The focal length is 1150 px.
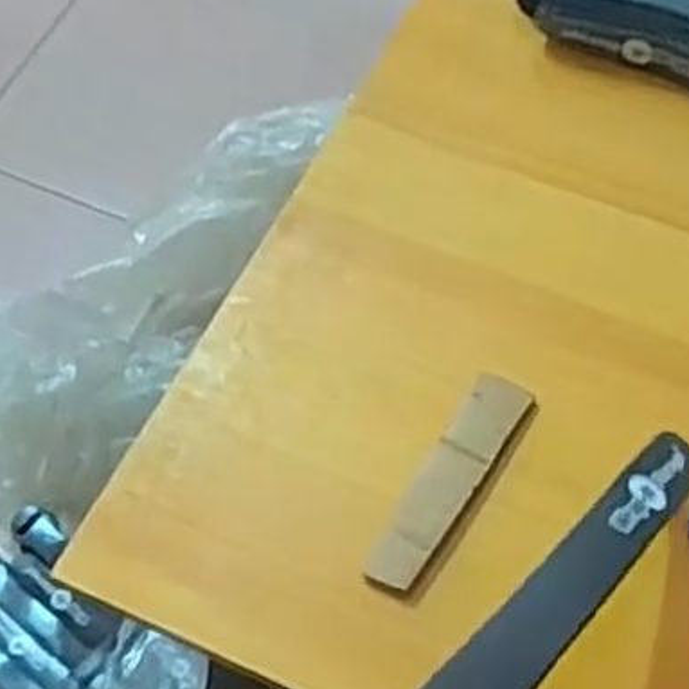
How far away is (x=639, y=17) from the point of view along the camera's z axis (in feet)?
1.574

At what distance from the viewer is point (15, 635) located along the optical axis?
0.786 m

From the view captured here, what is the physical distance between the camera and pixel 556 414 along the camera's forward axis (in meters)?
0.402

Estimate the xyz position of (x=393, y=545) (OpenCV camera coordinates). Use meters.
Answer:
(0.016, 0.067, 0.377)

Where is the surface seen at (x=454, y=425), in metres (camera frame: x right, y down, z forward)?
(0.038, 0.029, 0.398)

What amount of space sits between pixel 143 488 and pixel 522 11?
0.824ft

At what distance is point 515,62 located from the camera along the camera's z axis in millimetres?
477

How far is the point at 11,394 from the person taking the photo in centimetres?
85.5

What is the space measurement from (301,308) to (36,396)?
1.559 feet

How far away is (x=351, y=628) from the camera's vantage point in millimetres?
368

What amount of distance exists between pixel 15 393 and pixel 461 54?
19.43 inches

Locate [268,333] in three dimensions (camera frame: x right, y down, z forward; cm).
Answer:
(-2.7, -0.3, 42.8)

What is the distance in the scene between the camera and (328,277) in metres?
0.433

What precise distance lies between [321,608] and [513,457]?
85mm

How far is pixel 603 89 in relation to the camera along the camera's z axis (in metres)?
0.465

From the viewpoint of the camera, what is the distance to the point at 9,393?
0.855m
